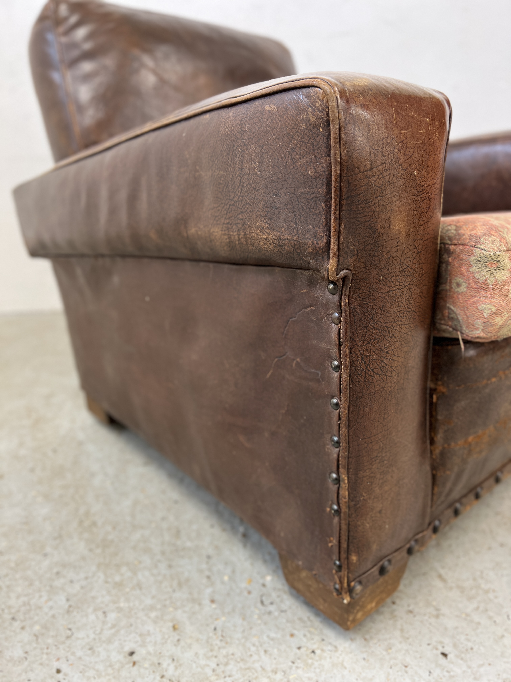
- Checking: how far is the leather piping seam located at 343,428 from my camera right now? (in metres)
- 0.536 metres
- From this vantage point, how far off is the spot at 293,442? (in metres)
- 0.596 metres
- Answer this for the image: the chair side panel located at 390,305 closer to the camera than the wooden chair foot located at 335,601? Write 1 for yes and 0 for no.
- 1
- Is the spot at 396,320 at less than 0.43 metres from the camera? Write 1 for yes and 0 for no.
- 0
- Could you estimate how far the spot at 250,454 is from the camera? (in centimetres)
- 66.6 centimetres
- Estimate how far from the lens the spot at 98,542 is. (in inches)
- 31.8 inches
